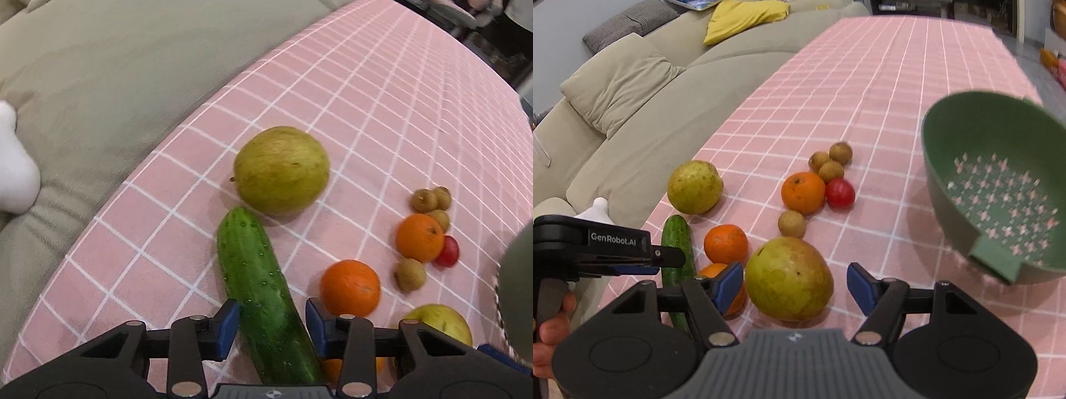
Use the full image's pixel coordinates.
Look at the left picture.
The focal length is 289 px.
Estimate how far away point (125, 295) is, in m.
0.181
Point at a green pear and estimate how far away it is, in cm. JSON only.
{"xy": [281, 170], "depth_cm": 18.5}
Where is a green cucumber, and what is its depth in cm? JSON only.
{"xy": [260, 287], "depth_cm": 17.0}
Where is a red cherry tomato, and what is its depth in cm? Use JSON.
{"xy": [448, 252], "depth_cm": 23.7}
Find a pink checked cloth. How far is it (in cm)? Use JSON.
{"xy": [368, 106], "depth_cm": 32.4}
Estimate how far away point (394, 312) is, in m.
0.221
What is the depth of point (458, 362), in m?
0.062
